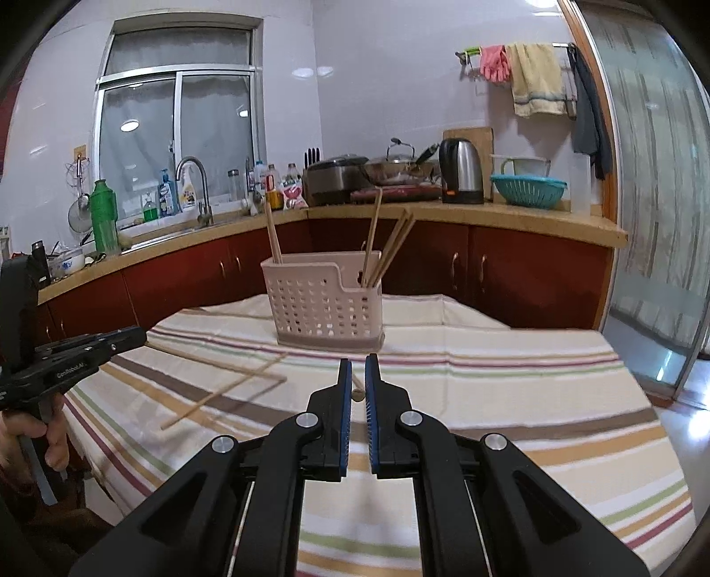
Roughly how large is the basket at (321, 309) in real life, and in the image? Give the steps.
Physical size ≈ 15.6 cm
Opposite edges: (320, 253), (324, 349)
Size in the image = √((324 − 320)² + (349 − 253)²) = 96 px
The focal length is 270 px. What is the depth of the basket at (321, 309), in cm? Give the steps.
Distance from the camera = focal length × physical size / size in the image = 270 × 15.6 / 96 = 43.9 cm
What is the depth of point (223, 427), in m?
0.28
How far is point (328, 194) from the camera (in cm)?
117.8
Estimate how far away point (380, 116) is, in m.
1.30
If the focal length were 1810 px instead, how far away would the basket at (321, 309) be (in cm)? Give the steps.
Distance from the camera = focal length × physical size / size in the image = 1810 × 15.6 / 96 = 294.1 cm
